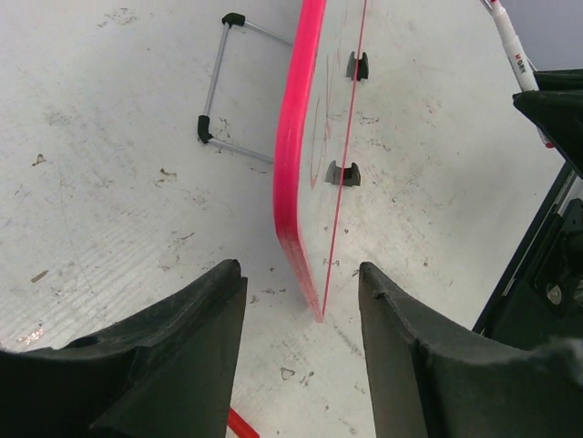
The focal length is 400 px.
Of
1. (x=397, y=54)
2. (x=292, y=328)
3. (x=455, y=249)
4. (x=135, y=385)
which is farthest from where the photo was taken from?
(x=397, y=54)

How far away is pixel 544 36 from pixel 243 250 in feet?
2.199

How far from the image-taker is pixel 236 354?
0.452 feet

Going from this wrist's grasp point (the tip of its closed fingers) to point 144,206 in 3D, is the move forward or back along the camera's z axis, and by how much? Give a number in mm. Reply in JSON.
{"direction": "forward", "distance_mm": 194}

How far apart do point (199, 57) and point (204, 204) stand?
151mm

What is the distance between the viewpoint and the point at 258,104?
410 mm

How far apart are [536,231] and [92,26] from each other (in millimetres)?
585

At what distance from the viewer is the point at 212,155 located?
378mm

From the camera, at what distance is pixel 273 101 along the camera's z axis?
41.8 cm

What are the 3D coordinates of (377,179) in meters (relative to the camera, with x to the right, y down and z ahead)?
(0.099, -0.045, 0.449)

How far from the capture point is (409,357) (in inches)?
2.61

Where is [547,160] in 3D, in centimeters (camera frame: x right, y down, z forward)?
(40.0, -9.2, 59.2)

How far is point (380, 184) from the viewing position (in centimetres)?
44.9

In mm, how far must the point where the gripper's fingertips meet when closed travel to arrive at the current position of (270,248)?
230

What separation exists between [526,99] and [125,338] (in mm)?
289

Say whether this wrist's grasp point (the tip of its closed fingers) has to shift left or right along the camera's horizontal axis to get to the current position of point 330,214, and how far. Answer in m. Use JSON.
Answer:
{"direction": "right", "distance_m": 0.037}

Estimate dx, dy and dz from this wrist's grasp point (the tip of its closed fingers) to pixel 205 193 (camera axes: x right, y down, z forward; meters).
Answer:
(-0.081, -0.042, 0.217)

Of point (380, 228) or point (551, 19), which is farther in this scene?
point (551, 19)

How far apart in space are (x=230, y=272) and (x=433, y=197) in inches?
15.77

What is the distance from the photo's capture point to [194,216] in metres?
0.357

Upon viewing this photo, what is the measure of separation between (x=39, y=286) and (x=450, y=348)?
31.7 cm

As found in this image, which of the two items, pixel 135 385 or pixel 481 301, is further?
pixel 481 301

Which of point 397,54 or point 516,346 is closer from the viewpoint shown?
point 516,346

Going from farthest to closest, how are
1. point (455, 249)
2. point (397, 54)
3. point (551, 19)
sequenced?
point (551, 19), point (397, 54), point (455, 249)

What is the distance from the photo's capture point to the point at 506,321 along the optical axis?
0.476 m

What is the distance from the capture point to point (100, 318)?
1.018 ft

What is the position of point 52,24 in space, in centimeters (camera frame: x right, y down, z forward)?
(-20.6, -16.8, 34.9)
